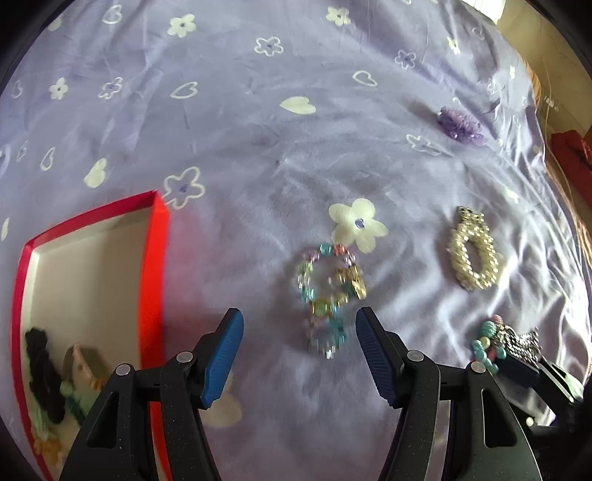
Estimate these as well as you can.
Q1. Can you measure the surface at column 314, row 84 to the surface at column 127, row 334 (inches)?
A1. 12.6

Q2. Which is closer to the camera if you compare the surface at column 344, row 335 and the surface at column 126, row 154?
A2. surface at column 344, row 335

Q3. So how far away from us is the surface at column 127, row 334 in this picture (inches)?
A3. 4.4

